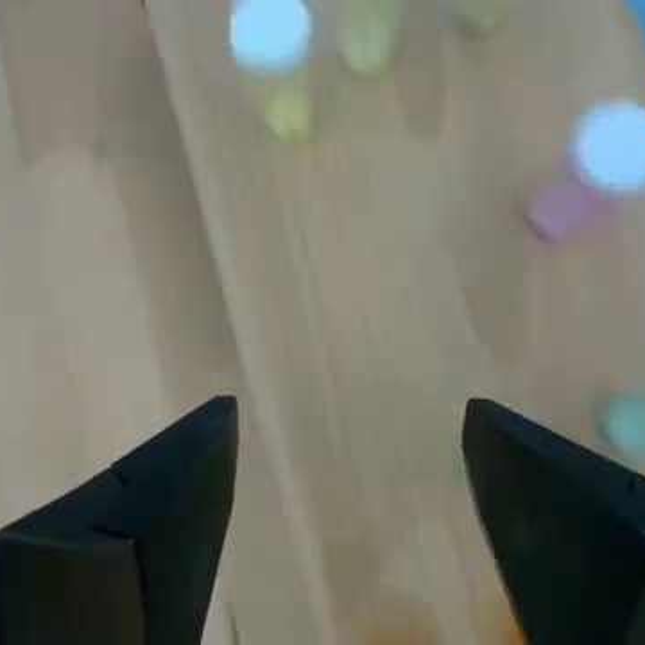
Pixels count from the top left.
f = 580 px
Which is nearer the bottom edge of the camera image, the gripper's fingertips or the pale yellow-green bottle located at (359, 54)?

the gripper's fingertips

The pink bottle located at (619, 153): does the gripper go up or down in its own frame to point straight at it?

up

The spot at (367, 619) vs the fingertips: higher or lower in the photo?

lower

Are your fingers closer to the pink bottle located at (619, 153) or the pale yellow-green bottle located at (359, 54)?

the pink bottle

